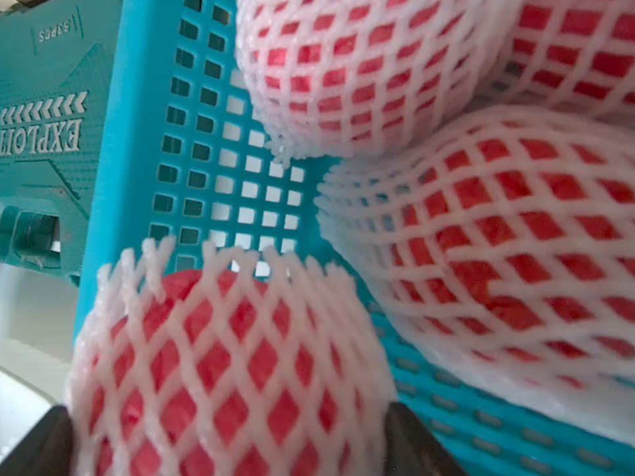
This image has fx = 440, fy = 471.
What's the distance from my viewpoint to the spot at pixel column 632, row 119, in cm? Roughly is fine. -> 13 cm
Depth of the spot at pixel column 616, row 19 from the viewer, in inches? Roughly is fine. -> 4 in
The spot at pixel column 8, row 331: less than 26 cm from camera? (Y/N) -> N
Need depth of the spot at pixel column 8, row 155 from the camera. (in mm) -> 270 mm
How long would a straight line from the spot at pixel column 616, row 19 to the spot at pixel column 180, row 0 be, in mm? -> 125 mm
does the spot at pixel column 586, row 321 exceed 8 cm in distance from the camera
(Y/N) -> Y
